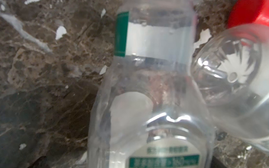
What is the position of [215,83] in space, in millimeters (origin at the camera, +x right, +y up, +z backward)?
(46, 1, -97)

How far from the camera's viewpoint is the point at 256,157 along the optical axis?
164 mm

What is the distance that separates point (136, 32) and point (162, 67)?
0.059 feet

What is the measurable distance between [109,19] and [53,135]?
84 mm

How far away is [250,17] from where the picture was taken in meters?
0.102

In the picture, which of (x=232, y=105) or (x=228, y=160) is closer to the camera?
(x=232, y=105)

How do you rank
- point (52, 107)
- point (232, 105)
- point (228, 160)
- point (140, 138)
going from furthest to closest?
1. point (228, 160)
2. point (52, 107)
3. point (232, 105)
4. point (140, 138)

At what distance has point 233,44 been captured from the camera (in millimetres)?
94

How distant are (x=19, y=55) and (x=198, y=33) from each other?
0.399 feet

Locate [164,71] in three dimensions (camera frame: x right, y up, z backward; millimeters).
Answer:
(12, 5, -71)

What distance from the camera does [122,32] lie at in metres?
0.071

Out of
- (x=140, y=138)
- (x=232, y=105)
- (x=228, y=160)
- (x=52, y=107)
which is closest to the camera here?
(x=140, y=138)

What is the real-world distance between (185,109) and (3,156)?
0.121 meters

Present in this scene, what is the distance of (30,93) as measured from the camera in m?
0.103

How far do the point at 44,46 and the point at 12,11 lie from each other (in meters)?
0.025

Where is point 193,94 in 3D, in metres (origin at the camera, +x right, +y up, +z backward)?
(0.025, -0.004, -0.074)

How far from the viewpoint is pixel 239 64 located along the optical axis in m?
0.088

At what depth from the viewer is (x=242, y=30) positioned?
94 mm

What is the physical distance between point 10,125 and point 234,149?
0.586 feet

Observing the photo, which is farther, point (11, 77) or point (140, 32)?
point (11, 77)

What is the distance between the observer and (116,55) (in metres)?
0.076

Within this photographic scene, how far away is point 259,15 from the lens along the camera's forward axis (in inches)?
3.88

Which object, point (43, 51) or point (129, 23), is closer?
point (129, 23)
